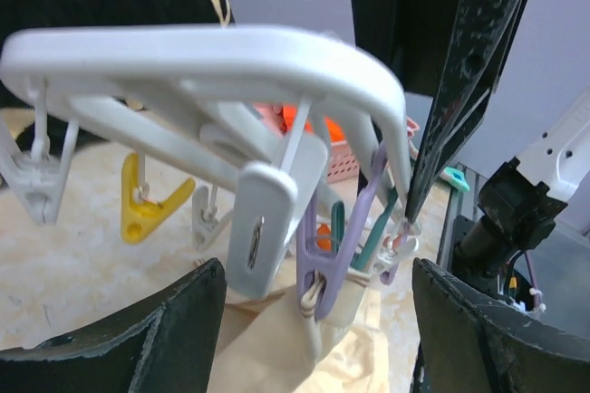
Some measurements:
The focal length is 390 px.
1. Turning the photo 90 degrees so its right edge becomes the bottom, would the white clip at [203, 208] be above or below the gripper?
above
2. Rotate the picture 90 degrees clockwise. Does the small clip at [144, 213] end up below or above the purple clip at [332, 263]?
above
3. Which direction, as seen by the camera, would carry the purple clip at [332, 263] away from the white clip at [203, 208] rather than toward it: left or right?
right
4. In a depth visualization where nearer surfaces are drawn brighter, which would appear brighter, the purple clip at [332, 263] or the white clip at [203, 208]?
the purple clip
